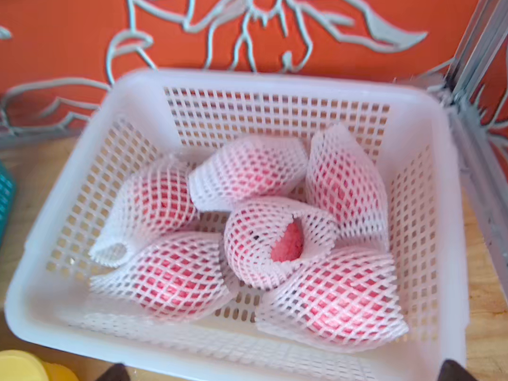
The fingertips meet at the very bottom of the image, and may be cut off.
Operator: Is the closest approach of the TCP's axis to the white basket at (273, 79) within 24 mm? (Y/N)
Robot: N
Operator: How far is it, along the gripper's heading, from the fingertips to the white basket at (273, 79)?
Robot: 288 mm
